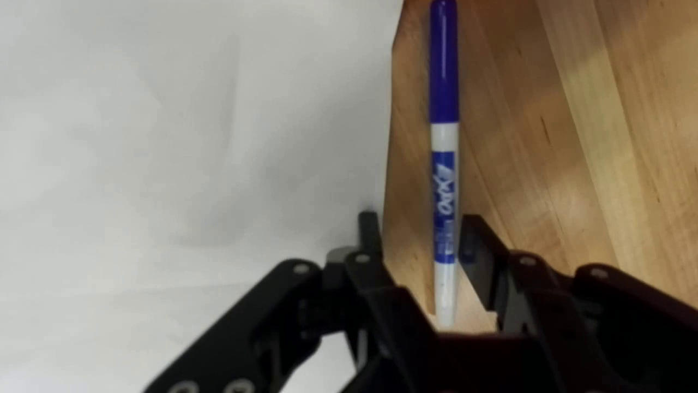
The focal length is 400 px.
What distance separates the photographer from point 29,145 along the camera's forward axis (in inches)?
5.43

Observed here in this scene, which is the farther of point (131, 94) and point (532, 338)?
point (131, 94)

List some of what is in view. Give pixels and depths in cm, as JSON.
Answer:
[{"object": "pen", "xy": [444, 137], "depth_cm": 16.4}]

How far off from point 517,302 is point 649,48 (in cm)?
15.8

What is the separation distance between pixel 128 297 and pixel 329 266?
0.09m

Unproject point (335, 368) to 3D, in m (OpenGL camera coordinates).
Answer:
(-0.007, -0.078, -0.183)

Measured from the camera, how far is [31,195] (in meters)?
0.14

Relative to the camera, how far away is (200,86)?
146 mm

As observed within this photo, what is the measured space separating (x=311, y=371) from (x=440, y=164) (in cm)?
10.8

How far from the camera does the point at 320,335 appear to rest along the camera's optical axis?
0.12 m

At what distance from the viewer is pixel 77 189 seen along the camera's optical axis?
0.14 meters

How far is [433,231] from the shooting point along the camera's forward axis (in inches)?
7.02

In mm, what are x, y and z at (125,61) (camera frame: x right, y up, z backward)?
(-78, 47, -139)

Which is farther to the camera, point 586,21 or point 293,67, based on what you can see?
point 586,21

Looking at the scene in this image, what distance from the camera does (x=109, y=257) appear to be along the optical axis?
0.15 metres

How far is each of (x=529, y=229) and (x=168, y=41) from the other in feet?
0.57

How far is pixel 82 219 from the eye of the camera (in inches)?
5.78
